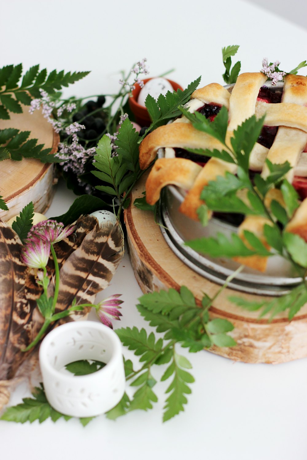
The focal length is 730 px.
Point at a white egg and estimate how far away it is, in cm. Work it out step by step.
Location: (154, 90)
Opposite edges: (137, 99), (169, 82)
Apparent span = sqrt((169 - 137)^2 + (99 - 82)^2) = 36 px
Physical span ≈ 3.4 cm
Distance = focal length * physical span / apparent span = 730 * 3.4 / 36 = 68.9 cm
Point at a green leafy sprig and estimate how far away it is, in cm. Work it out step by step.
Location: (163, 350)
Opposite edges: (115, 417), (240, 268)
Apparent span = sqrt((240 - 115)^2 + (417 - 268)^2) = 194 px
Physical span ≈ 13.0 cm
Distance = focal length * physical span / apparent span = 730 * 13.0 / 194 = 48.9 cm
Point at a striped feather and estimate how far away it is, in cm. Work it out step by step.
Location: (91, 265)
Opposite edges: (60, 310), (118, 225)
Apparent span = sqrt((118 - 60)^2 + (310 - 225)^2) = 103 px
Physical span ≈ 7.6 cm
Distance = focal length * physical span / apparent span = 730 * 7.6 / 103 = 53.9 cm
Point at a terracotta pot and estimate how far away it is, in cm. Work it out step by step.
Location: (140, 108)
Opposite edges: (134, 114), (167, 79)
Apparent span = sqrt((167 - 134)^2 + (114 - 79)^2) = 48 px
Physical span ≈ 4.7 cm
Distance = focal length * physical span / apparent span = 730 * 4.7 / 48 = 71.5 cm
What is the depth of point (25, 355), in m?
0.486
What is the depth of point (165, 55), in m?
0.817
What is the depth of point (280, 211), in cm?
46.1
